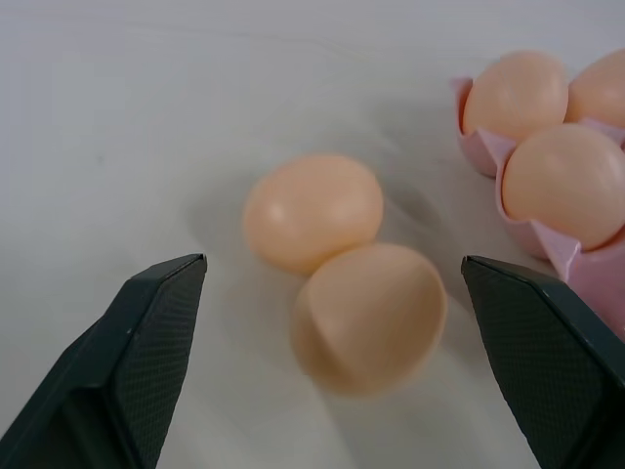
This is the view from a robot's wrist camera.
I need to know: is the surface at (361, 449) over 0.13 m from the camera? no
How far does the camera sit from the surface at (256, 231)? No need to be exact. 0.12 m
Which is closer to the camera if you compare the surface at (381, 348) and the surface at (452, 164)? the surface at (381, 348)
